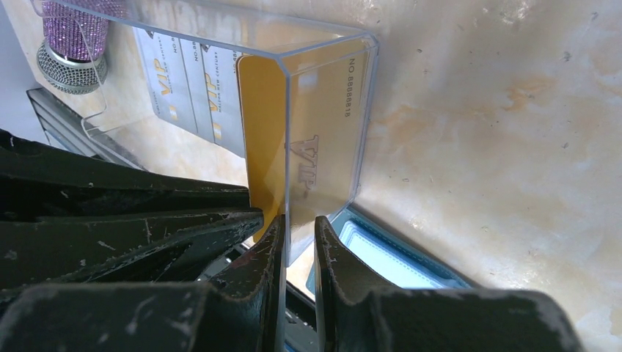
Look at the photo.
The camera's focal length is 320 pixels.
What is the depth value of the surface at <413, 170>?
153 mm.

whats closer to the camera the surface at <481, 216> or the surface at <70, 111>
Looks like the surface at <481, 216>.

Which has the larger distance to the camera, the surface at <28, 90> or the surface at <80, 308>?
The surface at <28, 90> sits farther back.

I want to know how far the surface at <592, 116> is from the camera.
103 mm.

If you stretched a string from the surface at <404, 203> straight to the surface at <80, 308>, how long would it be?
Looks like 152 mm.

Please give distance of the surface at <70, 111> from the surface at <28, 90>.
Around 148 mm.

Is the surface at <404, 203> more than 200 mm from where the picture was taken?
no

